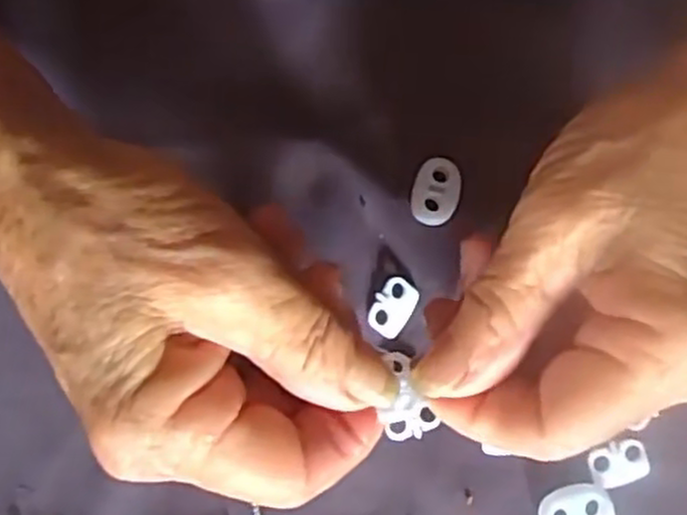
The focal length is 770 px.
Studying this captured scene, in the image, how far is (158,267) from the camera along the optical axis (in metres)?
0.171

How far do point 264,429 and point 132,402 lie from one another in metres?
0.032

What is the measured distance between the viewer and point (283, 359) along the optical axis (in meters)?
0.185

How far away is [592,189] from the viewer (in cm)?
18.4

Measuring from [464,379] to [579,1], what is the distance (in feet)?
0.519

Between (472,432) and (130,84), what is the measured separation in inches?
6.41

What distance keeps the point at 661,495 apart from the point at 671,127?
11.8 centimetres

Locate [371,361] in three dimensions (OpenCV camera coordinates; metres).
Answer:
(0.007, 0.027, 0.199)

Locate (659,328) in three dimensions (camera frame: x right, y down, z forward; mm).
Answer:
(71, 16, 171)

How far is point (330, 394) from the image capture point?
193 millimetres

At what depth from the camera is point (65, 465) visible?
0.237 meters

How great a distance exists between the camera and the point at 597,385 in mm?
179

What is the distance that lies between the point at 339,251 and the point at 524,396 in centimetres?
8.4

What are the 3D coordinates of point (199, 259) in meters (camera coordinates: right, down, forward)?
(-0.032, 0.001, 0.171)

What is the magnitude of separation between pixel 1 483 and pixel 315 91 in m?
0.161

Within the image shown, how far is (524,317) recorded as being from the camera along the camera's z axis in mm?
190

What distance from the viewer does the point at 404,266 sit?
253 mm

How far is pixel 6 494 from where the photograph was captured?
9.33 inches
